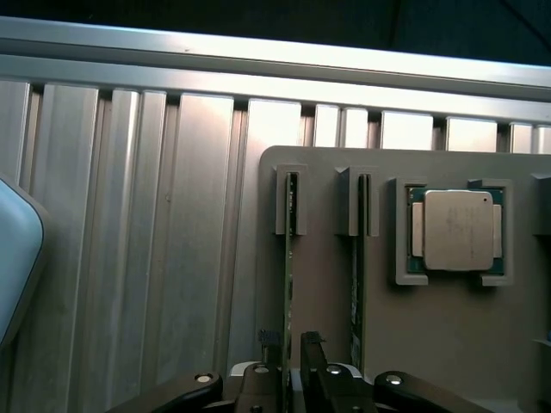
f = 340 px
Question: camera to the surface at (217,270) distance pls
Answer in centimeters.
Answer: 19.4 centimeters.

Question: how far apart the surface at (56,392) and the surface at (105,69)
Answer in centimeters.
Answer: 18.7 centimeters.

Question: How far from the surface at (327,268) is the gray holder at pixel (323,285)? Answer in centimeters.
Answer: 0.9 centimeters.

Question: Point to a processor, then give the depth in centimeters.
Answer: (456,231), 17.8 centimeters

